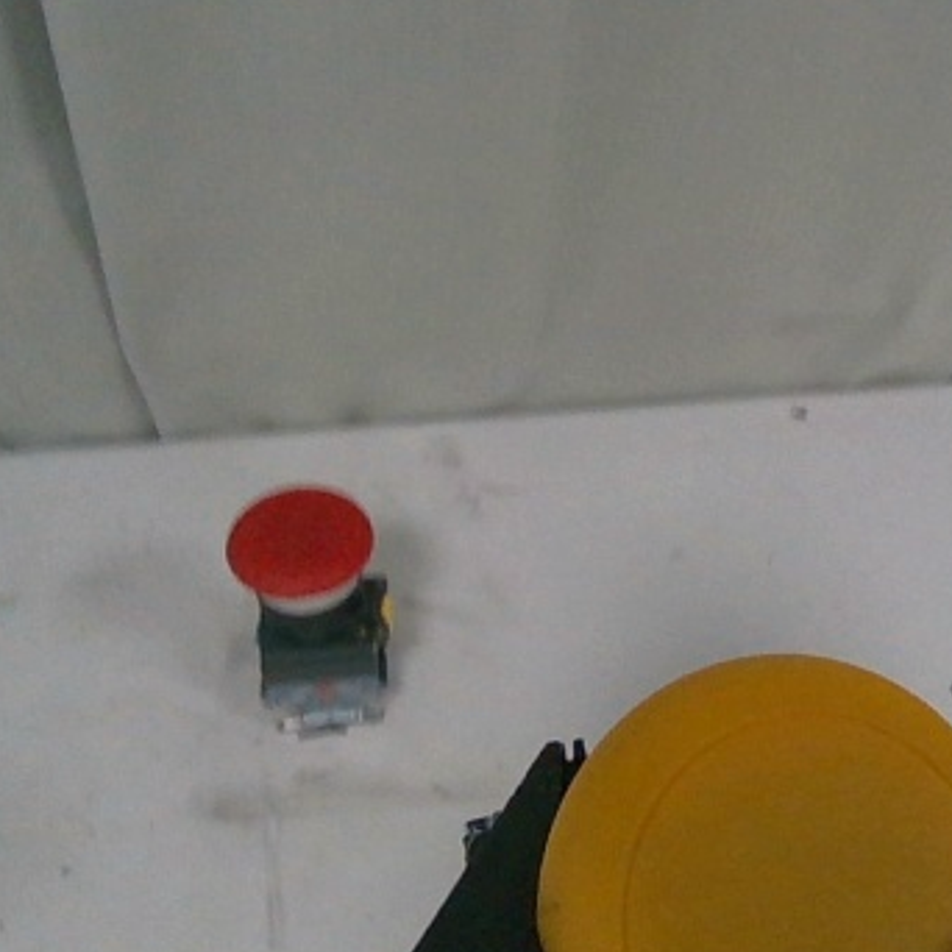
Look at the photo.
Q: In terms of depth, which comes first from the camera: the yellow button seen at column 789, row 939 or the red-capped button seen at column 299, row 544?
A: the yellow button
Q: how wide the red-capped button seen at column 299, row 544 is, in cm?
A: 3.7 cm
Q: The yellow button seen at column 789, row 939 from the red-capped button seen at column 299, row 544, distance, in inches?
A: 9.7 in
